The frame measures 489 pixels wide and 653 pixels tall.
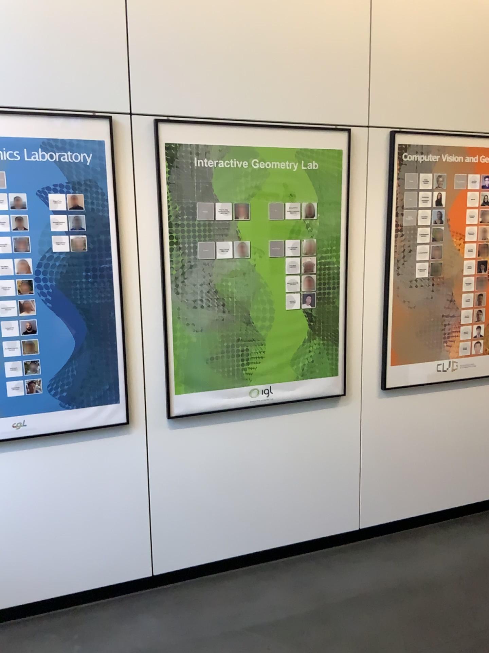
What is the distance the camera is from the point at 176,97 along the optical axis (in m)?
2.28

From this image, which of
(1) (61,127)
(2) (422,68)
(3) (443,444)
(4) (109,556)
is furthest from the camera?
(3) (443,444)

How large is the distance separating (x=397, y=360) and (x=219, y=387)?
98 centimetres

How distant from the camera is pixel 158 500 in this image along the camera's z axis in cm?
253

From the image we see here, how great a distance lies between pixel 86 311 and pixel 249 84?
121 cm

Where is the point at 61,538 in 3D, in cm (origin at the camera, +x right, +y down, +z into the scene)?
(-80, 96, 240)

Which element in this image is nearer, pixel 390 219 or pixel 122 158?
pixel 122 158

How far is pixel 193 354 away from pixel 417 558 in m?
1.58

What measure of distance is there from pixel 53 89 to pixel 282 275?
4.03 ft

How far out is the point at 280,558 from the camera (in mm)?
2766

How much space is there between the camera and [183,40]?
2.26 metres

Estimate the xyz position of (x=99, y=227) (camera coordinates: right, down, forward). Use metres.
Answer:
(-0.59, -0.38, 2.23)

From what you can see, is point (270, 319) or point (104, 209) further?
point (270, 319)

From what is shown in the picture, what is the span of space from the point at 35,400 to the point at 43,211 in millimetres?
768

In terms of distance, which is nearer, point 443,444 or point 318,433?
point 318,433

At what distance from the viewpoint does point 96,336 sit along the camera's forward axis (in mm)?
2295

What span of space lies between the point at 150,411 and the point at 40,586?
0.91 meters

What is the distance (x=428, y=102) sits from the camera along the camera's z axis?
2.69m

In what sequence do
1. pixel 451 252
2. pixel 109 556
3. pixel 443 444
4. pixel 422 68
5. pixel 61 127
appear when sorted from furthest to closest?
pixel 443 444
pixel 451 252
pixel 422 68
pixel 109 556
pixel 61 127

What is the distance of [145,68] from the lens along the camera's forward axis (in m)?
2.22

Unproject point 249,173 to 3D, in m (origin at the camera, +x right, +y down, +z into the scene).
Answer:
(0.03, -0.65, 2.41)

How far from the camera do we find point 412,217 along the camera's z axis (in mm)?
2736

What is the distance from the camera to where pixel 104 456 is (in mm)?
2406
